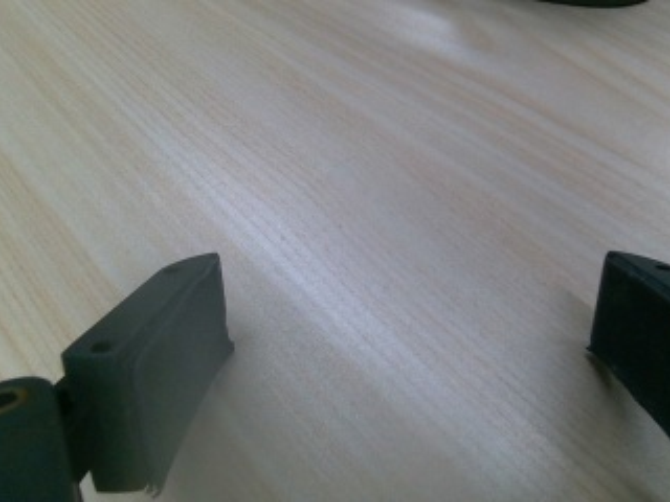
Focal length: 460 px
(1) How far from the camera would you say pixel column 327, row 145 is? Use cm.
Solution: 12.9
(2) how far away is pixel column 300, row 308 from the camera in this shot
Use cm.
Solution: 10.6
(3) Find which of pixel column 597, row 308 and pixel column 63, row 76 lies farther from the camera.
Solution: pixel column 63, row 76
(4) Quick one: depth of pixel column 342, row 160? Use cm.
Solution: 12.6
